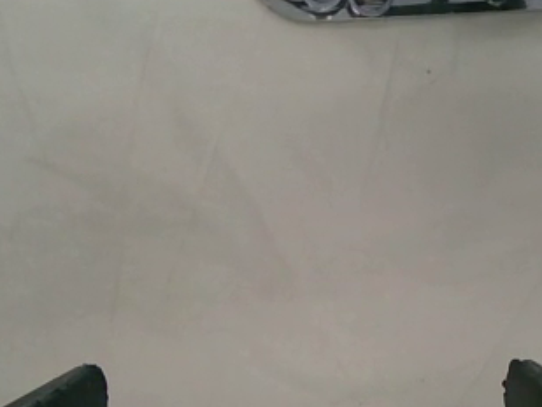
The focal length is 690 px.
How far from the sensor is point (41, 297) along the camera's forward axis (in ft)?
1.274

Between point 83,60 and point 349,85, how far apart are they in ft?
0.494

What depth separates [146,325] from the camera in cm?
38.6

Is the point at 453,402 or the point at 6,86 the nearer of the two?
the point at 453,402

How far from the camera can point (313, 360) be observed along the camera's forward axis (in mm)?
382

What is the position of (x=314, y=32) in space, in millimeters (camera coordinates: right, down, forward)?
(26, -98, 404)

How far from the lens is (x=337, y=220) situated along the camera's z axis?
0.391m

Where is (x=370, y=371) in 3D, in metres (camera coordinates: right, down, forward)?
(0.057, 0.095, 0.381)

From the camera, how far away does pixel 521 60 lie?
40.2 centimetres

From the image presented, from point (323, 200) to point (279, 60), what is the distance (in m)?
0.085

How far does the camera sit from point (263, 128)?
0.398m

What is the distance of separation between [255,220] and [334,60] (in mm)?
103

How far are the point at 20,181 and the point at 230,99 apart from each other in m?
0.125

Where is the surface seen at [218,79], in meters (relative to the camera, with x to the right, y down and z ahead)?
(-0.029, -0.070, 0.401)

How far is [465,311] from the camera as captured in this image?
0.384 m

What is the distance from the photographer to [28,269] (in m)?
0.390

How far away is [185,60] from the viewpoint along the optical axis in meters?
0.403

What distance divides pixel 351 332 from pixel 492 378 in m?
0.086

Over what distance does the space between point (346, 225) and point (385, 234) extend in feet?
0.075
